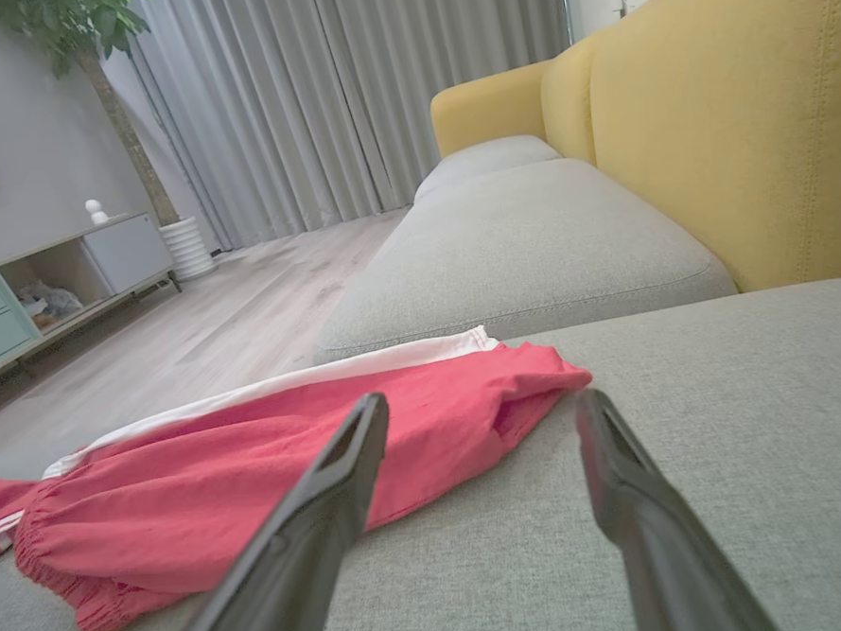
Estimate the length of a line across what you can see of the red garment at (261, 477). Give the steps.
Real size ~ 29.4 cm
Edges: (23, 573), (561, 358)
Size in the image = sqrt((561 - 23)**2 + (573 - 358)**2) = 579 px
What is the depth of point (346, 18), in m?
2.966
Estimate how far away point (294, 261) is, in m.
2.738
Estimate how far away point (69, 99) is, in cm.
256.3
